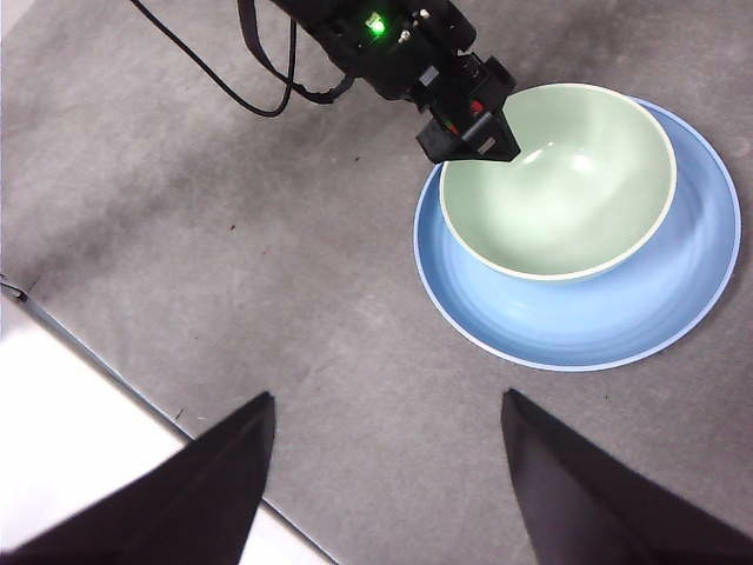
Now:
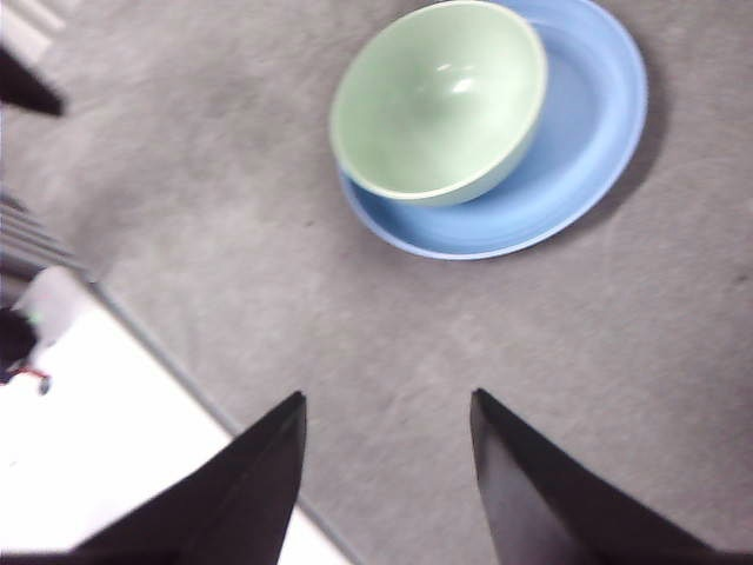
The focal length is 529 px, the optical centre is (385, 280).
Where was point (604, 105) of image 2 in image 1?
hidden
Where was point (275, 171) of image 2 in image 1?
[200, 184]
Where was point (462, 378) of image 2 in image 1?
[367, 346]
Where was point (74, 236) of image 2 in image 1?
[1, 251]
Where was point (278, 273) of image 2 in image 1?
[203, 272]
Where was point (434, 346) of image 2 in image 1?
[343, 323]
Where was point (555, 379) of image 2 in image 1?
[440, 340]
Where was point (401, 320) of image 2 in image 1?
[315, 304]
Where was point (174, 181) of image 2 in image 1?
[102, 197]
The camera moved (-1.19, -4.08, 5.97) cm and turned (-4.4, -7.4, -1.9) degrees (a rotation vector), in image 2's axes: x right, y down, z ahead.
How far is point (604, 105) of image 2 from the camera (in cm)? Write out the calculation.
Match in image 1: hidden, so can't triangulate
Depth ≈ 33.6 cm
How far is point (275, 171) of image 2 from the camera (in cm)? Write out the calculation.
Match in image 1: (200, 184)
Lens distortion: small
With the camera's turn undone = (200, 184) rotated by (4.4, 7.4, 1.9) degrees = (275, 141)
Disparity in y = 141 − 171 = -30 px
Pixels from centre = 141 − 280 = -139 px
Depth = (focal length × move down − pixels from centre × move ahead) / disparity = (529 × (-4.08) − (-139) × 5.97) / (-30) = (-2158.32 − (-829.83)) / (-30) = -1328.49 / (-30) = 44.3 cm
